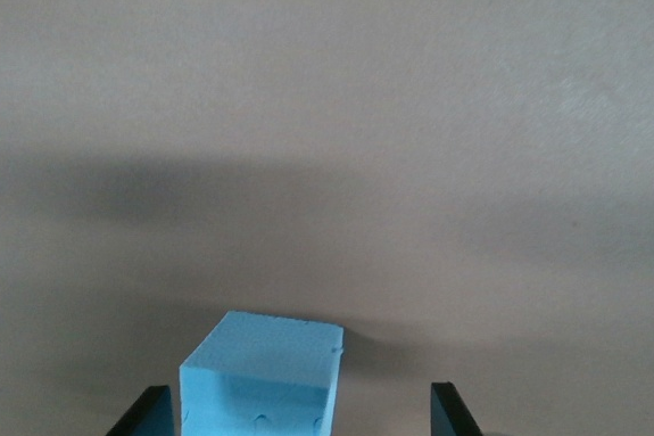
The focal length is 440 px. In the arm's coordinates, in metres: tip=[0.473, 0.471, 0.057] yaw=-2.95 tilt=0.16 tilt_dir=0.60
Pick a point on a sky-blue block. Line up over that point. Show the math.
Sky-blue block: pixel (261, 414)
Where the gripper would land: (302, 394)
Offset right in the image ≈ -0.016 m
Offset up in the image ≈ -0.007 m
Image right, in the arm's axes = (cos(yaw), sin(yaw)) = (cos(-2.95), sin(-2.95)) = (-0.982, -0.190)
Image up, in the arm's axes = (-sin(yaw), cos(yaw)) = (0.190, -0.982)
Move = offset right × image right + offset up × image up = -0.016 × (-0.982, -0.190) + (-0.007) × (0.190, -0.982) = (0.014, 0.010) m
Goal = tip + move = (0.473, 0.471) + (0.014, 0.010) = (0.487, 0.481) m
Length of the move = √(0.014² + 0.010²) = 0.017 m
Already lined up (within 0.02 m)? 0.017 < 0.02, so yes
